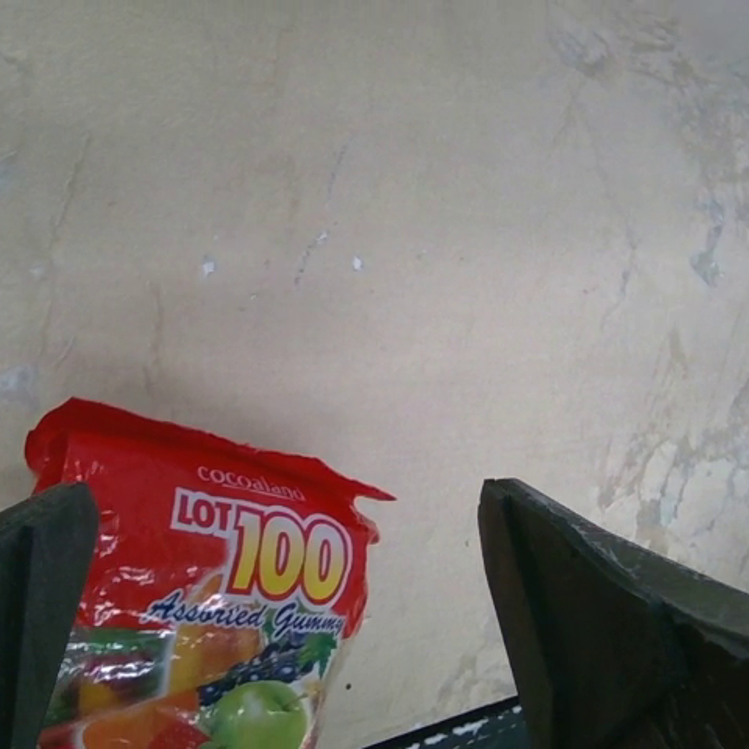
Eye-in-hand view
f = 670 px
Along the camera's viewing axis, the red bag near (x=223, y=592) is 19.2 centimeters out.
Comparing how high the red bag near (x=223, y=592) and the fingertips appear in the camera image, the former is lower.
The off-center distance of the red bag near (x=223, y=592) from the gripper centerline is 2.1 centimeters to the left.
